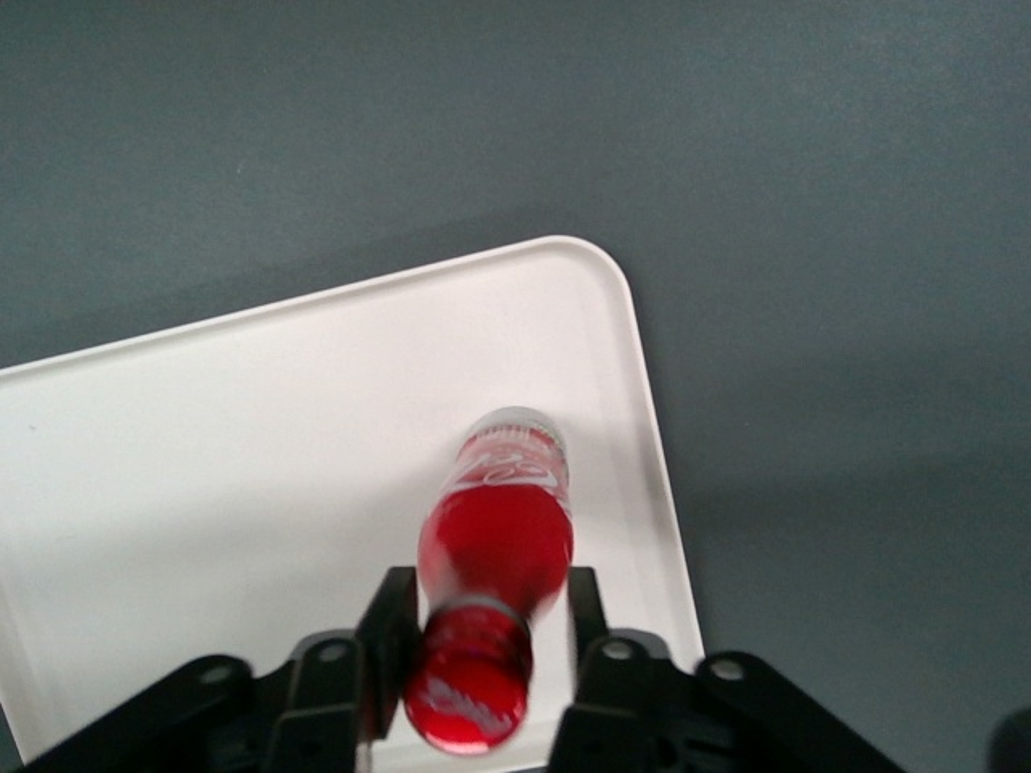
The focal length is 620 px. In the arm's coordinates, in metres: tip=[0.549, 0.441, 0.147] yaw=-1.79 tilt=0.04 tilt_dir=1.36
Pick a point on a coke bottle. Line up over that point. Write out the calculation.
Coke bottle: at (492, 556)
Where the gripper would land: (484, 600)
Gap right in the image ≈ 0.001 m
Gap up in the image ≈ 0.007 m
Image right, in the arm's axes = (cos(yaw), sin(yaw)) = (cos(-1.79), sin(-1.79)) = (-0.217, -0.976)
Image up, in the arm's axes = (-sin(yaw), cos(yaw)) = (0.976, -0.217)
Move = gap right × image right + gap up × image up = 0.001 × (-0.217, -0.976) + 0.007 × (0.976, -0.217) = (0.007, -0.002) m
Goal = tip + move = (0.549, 0.441) + (0.007, -0.002) = (0.556, 0.439) m
Distance to move = √(0.007² + (-0.002)²) = 0.007 m
Lined up before the move (within 0.02 m)? 0.007 < 0.02, so yes
